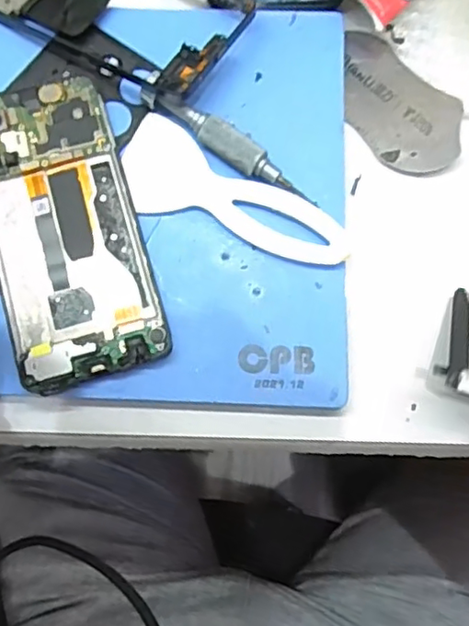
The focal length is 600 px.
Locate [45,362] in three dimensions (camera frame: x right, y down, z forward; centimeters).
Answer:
(-8.8, 2.3, 27.7)

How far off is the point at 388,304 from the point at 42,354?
0.173m

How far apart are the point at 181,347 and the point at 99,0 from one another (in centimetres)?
20.3

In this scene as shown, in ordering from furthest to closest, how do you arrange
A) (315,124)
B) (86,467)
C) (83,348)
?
(86,467)
(315,124)
(83,348)

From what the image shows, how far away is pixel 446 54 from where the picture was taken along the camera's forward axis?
34.6cm

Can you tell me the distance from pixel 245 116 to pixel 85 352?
0.154 meters

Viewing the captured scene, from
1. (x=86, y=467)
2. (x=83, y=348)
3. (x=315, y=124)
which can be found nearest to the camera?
(x=83, y=348)

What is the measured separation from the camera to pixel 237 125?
1.067ft

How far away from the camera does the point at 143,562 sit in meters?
0.440

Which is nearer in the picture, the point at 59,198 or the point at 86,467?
the point at 59,198

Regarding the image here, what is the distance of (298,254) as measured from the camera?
30.5 cm

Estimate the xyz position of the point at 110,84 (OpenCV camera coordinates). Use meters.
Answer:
(-0.067, -0.124, 0.329)

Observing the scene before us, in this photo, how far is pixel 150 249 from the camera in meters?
0.305

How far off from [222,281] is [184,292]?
0.065 ft

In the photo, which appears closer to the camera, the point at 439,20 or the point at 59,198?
the point at 59,198

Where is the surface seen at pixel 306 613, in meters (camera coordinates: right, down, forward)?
(0.052, 0.216, 0.429)

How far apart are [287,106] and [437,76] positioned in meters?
0.086

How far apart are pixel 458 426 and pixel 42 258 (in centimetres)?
22.0

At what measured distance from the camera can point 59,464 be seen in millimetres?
455

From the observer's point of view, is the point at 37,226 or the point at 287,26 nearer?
the point at 37,226

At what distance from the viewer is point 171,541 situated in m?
0.459

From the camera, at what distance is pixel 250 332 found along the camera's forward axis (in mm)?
297

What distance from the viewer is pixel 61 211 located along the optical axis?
12.00 inches
